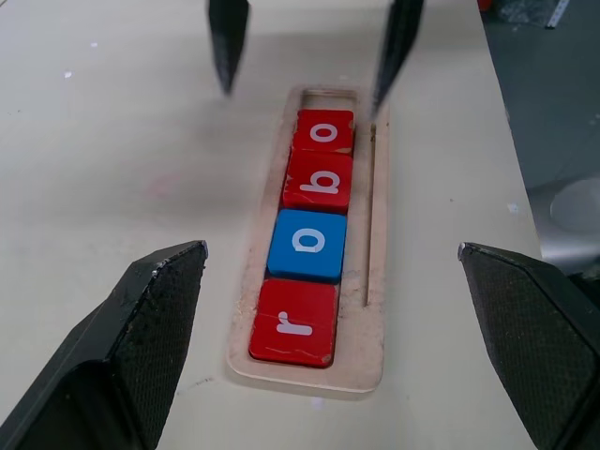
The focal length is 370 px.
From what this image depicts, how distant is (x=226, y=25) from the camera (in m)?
0.177

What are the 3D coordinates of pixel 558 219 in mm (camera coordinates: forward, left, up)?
(307, -220, 6)

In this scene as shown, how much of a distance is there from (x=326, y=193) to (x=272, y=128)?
65 mm

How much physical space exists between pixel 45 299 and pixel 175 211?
0.069m

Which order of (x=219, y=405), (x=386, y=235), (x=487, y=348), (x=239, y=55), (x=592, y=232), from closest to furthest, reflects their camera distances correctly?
(x=487, y=348) < (x=219, y=405) < (x=386, y=235) < (x=239, y=55) < (x=592, y=232)

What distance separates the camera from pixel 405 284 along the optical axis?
0.517ft

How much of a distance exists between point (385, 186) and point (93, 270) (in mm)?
143

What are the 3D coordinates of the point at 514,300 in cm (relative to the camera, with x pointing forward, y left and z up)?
(7.7, -4.6, -1.6)

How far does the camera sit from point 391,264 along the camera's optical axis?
16.3 centimetres

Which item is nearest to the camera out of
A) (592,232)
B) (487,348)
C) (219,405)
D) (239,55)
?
(487,348)

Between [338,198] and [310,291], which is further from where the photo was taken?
[338,198]

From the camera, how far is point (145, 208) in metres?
0.188

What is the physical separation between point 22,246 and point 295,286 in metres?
0.135

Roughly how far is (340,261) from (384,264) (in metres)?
0.020

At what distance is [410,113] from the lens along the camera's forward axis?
0.703 ft

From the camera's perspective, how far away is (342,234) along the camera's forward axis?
16.1cm

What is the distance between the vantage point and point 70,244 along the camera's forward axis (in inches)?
6.96

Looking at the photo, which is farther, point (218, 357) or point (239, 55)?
point (239, 55)

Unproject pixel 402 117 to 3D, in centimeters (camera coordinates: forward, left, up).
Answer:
(21.3, -6.0, 6.4)

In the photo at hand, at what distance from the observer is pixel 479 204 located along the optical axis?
179mm

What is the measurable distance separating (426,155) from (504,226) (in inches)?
2.12

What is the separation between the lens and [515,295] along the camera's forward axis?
77 mm

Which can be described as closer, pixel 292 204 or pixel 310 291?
pixel 310 291
